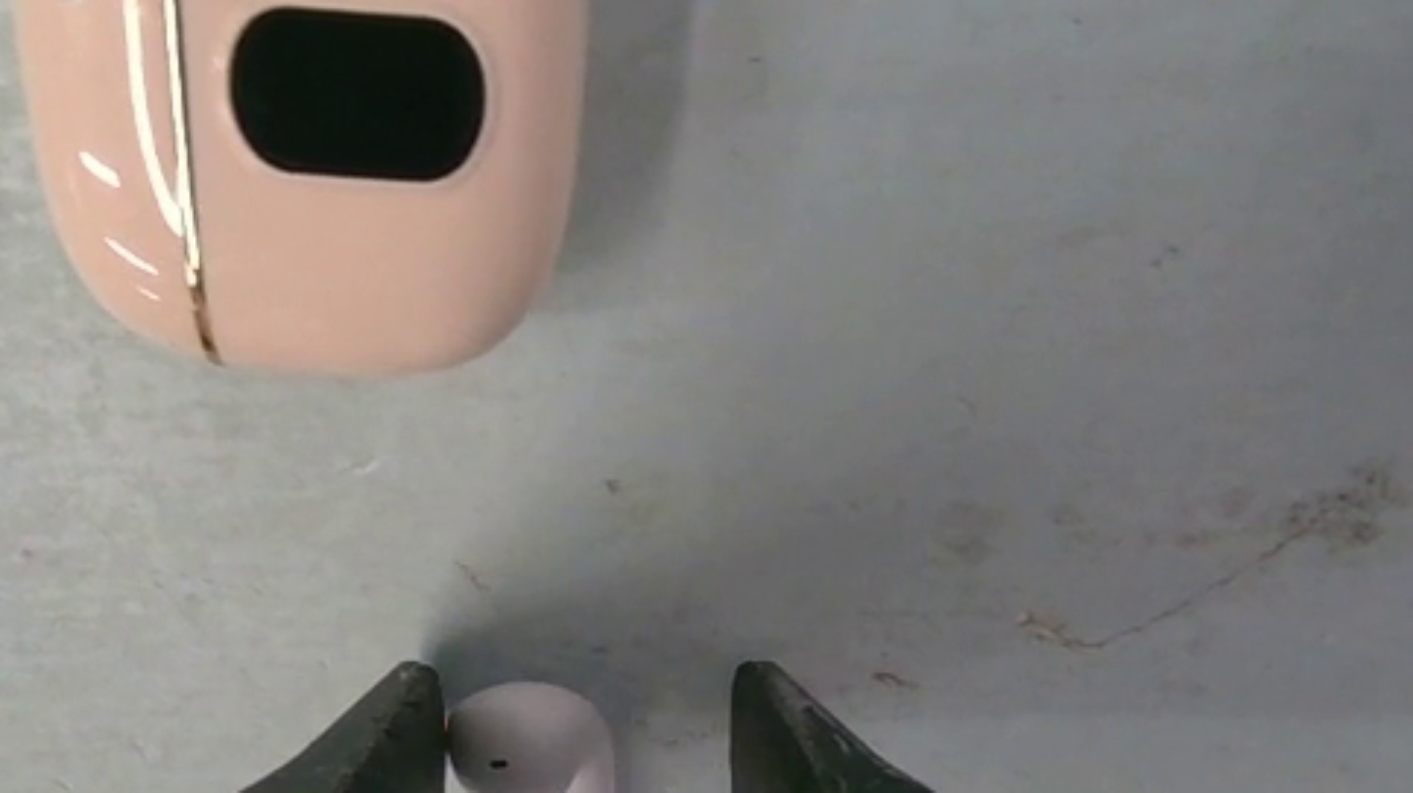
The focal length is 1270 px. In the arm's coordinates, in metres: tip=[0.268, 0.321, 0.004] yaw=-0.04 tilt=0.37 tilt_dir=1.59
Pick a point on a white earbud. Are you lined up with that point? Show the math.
White earbud: pixel (528, 733)
Going straight down, the gripper lands at: (581, 676)
Gap right in the image ≈ -0.007 m
Gap up in the image ≈ -0.006 m
Image right, in the arm's axes = (cos(yaw), sin(yaw)) = (cos(-0.04), sin(-0.04)) = (0.999, -0.040)
Image up, in the arm's axes = (-sin(yaw), cos(yaw)) = (0.040, 0.999)
Move = gap right × image right + gap up × image up = -0.007 × (0.999, -0.040) + (-0.006) × (0.040, 0.999) = (-0.007, -0.006) m
Goal = tip + move = (0.268, 0.321) + (-0.007, -0.006) = (0.261, 0.315) m
Distance to move = √((-0.007)² + (-0.006)²) = 0.009 m
Lined up (within 0.02 m)? 0.009 < 0.02, so yes
